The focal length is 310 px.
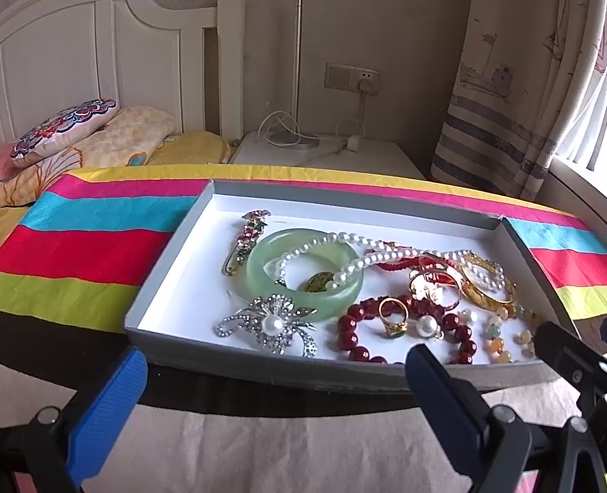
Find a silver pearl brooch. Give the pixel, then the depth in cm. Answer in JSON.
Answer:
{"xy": [272, 324], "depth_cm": 16.0}

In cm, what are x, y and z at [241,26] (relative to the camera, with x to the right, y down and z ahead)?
(-16.7, -66.7, 76.0)

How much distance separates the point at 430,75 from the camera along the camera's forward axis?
2.895 ft

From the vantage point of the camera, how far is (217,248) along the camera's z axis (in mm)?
235

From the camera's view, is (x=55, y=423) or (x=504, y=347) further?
(x=504, y=347)

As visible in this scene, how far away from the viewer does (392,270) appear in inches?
8.89

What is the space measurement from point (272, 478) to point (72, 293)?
0.614 feet

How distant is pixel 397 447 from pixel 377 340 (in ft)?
0.222

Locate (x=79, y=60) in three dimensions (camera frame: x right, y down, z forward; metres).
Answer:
(-0.770, -0.683, 0.753)

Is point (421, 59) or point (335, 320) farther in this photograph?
point (421, 59)

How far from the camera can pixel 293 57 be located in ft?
2.702

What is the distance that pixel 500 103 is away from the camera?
0.615 meters

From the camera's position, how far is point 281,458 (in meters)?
0.121

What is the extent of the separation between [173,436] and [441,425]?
120 mm

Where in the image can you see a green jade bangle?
(260, 273)

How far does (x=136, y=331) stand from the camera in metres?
0.132

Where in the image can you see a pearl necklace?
(359,260)

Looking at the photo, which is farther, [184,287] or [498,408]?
[184,287]

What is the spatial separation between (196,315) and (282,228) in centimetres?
11.3

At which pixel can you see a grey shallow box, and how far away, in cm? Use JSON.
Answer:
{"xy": [171, 283], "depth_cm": 19.1}

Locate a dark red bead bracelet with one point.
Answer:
(346, 329)

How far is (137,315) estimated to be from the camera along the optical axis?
146 mm
